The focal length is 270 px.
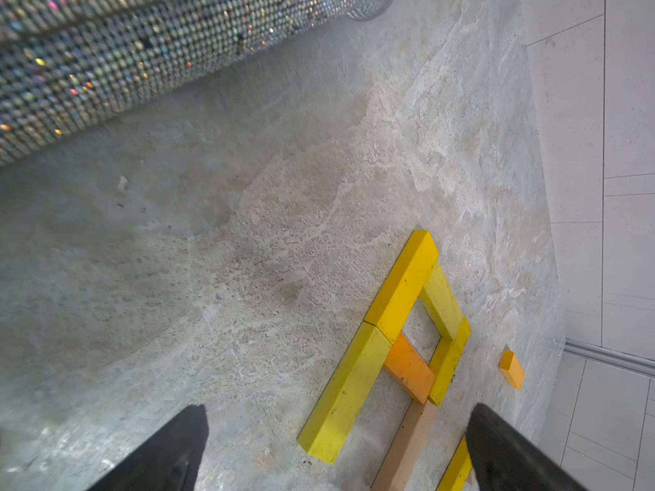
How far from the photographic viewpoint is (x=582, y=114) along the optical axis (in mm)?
404

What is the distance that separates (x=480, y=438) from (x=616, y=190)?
0.594 metres

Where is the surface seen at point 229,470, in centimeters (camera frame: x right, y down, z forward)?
(-5.3, 11.5, 14.5)

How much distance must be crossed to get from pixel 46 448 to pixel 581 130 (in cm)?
63.4

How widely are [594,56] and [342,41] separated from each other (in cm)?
40.3

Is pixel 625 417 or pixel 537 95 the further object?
pixel 625 417

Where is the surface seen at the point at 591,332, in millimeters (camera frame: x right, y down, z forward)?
(708, 220, 702)

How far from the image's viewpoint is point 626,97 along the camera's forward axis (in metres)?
0.366

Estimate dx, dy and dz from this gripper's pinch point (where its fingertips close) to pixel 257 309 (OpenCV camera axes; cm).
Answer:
(-4.1, -2.2, 5.7)

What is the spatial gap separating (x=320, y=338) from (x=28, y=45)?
0.540 ft

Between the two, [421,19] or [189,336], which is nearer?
[189,336]

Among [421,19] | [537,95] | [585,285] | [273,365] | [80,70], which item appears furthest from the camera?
[585,285]

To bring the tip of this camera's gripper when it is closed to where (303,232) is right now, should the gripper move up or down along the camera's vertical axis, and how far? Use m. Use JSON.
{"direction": "up", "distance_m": 0.061}

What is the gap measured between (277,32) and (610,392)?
3.403 feet

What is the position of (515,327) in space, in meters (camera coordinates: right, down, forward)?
(0.307, 0.126, 0.433)

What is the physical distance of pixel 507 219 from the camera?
0.371 m

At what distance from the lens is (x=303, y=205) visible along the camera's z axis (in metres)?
0.163

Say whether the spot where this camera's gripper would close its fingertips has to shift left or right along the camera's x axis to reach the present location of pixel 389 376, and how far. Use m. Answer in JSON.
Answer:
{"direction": "right", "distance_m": 0.051}

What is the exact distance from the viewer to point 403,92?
21.1 centimetres

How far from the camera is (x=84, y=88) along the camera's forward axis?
0.258 feet

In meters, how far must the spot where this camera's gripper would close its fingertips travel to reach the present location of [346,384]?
0.094

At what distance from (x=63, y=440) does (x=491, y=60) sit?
16.53 inches

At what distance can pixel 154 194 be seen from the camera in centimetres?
11.7

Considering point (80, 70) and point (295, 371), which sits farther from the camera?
point (295, 371)

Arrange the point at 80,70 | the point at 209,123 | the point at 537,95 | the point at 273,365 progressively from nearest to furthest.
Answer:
the point at 80,70
the point at 209,123
the point at 273,365
the point at 537,95

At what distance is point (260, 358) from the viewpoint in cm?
15.3

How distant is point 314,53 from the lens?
16.0 cm
